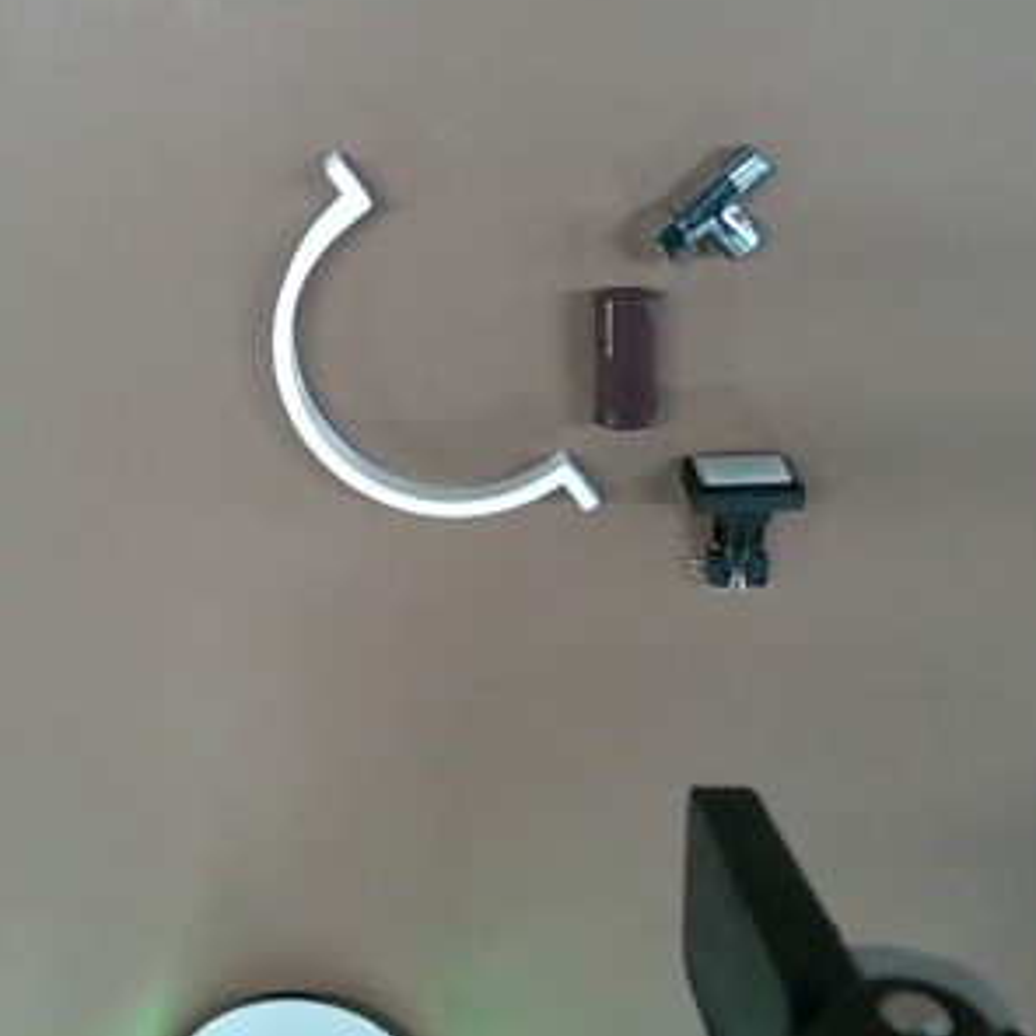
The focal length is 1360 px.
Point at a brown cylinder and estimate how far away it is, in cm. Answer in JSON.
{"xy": [621, 309], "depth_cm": 60.4}
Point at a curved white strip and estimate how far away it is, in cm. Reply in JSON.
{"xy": [397, 491], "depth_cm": 63.2}
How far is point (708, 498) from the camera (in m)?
0.61
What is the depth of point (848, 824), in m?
0.68
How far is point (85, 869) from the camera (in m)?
0.71
